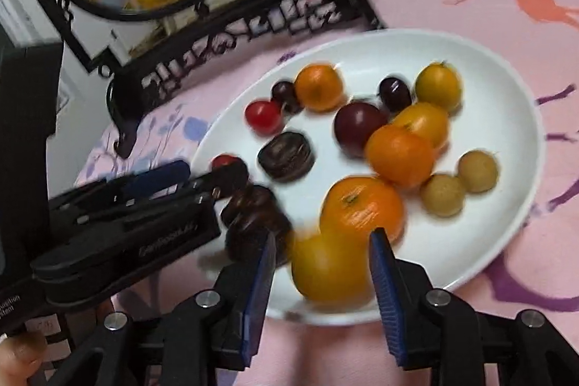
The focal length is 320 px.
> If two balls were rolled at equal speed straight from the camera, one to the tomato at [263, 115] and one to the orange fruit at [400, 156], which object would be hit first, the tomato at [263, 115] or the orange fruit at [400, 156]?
the orange fruit
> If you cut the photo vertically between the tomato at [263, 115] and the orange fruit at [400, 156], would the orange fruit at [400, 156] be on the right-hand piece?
yes
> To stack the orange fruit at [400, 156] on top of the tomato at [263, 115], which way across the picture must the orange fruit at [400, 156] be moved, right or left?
left
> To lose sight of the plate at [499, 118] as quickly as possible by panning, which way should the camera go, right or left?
left
